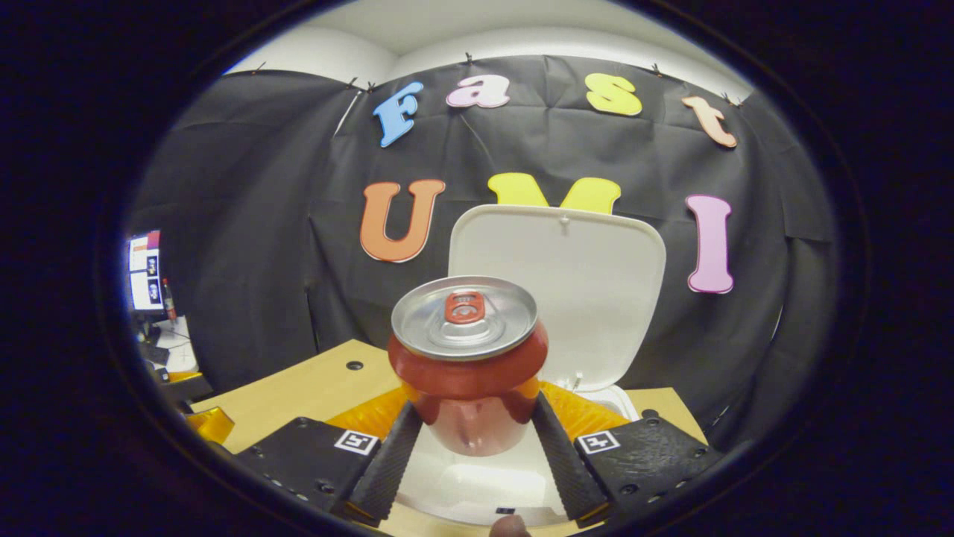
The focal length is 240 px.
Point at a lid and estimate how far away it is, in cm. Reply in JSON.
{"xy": [465, 318], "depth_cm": 8.9}
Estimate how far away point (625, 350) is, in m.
0.19
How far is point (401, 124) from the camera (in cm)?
70.2
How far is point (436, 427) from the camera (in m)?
0.10
